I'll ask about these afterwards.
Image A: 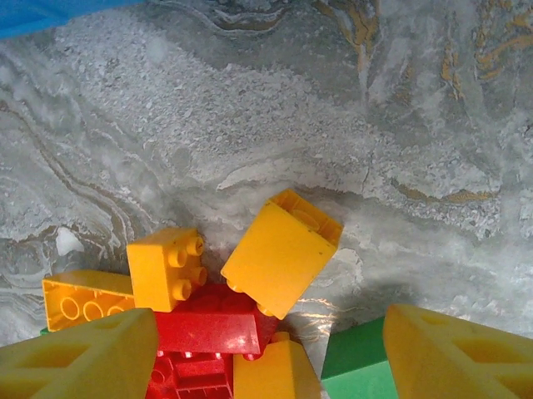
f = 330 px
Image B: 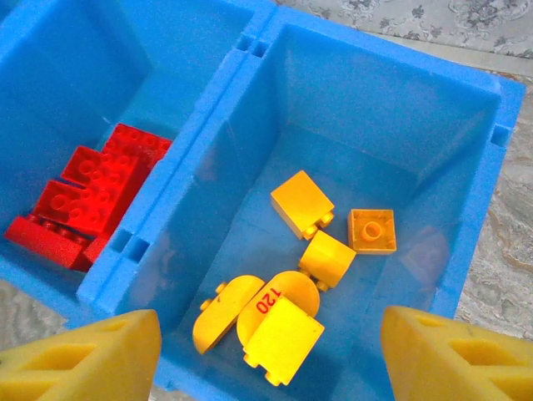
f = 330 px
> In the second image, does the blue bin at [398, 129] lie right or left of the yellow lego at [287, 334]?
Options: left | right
right
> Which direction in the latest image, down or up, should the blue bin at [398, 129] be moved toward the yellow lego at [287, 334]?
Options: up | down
down
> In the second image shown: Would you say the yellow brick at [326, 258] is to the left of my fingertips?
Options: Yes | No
No
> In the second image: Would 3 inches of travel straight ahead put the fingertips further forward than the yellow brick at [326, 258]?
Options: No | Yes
No
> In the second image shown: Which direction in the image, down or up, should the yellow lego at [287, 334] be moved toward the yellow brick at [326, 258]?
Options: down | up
up
